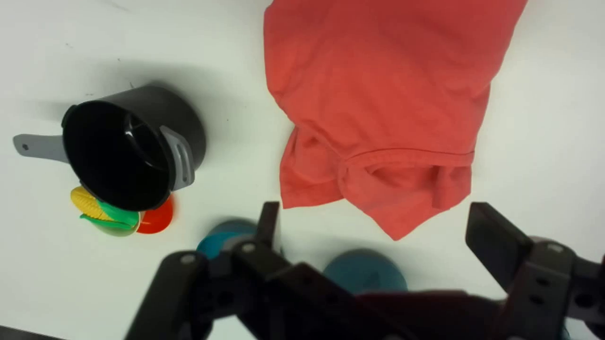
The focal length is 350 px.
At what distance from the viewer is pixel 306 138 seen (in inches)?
13.73

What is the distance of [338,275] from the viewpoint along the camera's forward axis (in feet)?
1.328

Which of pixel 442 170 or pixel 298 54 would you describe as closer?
pixel 298 54

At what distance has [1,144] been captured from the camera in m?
0.455

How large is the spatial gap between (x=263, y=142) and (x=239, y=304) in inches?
11.03

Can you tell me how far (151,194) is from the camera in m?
0.361

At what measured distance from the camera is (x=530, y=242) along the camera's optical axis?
4.87 inches

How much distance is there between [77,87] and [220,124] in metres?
0.172

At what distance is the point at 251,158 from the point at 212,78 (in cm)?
9.7

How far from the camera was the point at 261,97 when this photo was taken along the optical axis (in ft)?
1.189

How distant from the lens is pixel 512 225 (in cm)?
13.1

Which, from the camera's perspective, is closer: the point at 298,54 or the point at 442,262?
the point at 298,54

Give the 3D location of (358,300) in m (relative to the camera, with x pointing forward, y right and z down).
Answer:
(0.086, 0.014, 0.032)

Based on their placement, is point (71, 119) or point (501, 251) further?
point (71, 119)

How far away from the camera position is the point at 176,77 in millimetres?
369

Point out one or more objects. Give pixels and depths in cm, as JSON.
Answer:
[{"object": "shirt", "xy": [388, 94], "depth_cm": 31.4}]

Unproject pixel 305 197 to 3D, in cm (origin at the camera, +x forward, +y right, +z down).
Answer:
(39.1, 0.1, 3.0)

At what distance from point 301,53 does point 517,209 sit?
28.0cm
